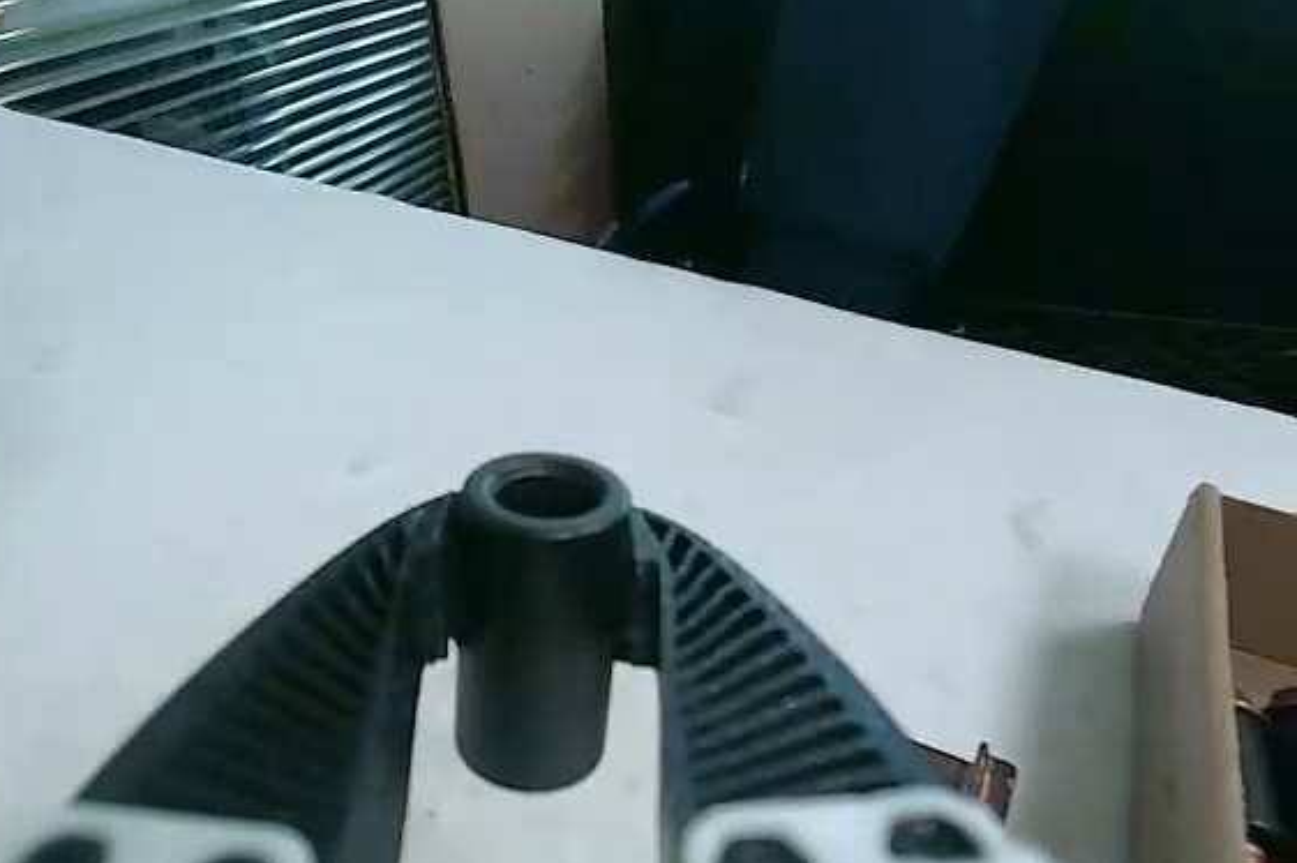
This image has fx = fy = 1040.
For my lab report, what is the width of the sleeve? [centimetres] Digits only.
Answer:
2.1
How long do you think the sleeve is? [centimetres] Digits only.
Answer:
4.2
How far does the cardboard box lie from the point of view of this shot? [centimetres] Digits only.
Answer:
21.4
